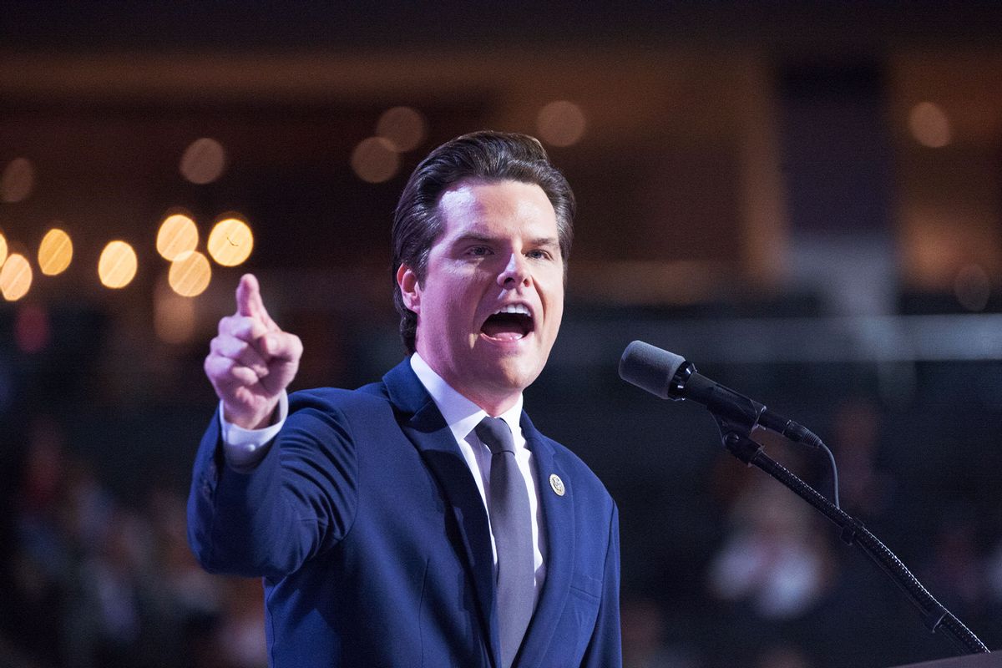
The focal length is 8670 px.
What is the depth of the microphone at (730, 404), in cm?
706.6
